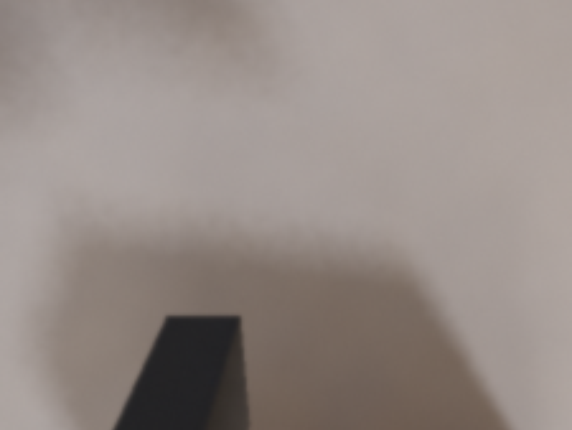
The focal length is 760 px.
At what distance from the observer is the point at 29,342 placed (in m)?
0.224

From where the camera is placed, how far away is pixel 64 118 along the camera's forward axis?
24.9cm

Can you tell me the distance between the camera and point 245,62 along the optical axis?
10.31 inches

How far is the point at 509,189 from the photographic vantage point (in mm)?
253

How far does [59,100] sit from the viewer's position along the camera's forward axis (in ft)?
0.824

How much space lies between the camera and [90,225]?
0.778 ft

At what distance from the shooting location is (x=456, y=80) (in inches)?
10.49
